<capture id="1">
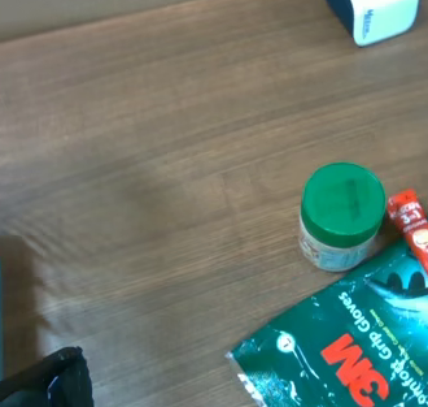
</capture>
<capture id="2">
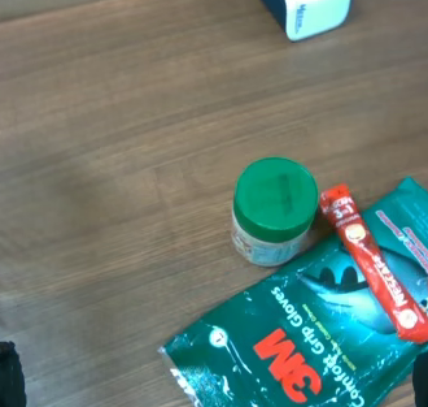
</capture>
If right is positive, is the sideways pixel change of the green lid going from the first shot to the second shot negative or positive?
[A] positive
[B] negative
B
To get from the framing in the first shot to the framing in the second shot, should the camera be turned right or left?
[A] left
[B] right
B
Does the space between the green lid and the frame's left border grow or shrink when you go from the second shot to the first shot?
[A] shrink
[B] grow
B
